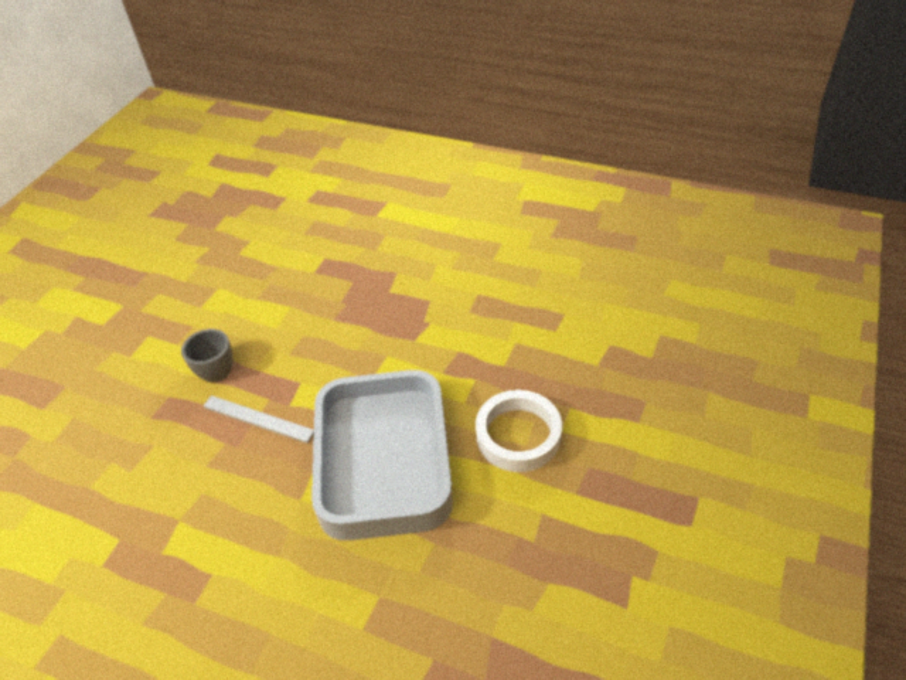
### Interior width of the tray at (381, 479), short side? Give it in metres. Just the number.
0.129

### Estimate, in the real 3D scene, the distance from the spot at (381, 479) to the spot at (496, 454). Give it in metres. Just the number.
0.130

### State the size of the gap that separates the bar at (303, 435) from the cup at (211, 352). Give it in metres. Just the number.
0.021

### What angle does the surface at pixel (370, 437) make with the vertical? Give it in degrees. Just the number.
90

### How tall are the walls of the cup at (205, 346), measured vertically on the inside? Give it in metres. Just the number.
0.040

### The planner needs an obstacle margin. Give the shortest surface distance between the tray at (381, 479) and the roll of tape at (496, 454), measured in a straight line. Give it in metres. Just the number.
0.036

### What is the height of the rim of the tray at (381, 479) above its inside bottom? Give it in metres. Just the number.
0.029

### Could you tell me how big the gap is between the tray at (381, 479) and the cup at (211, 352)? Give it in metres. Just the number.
0.135

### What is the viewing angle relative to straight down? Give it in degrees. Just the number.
42

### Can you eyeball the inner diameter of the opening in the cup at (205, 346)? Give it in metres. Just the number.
0.050

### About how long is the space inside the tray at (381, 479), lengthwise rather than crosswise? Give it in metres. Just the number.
0.176

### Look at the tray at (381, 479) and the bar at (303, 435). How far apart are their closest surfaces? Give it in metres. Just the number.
0.007

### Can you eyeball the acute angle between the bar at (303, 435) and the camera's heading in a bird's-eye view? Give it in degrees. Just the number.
63

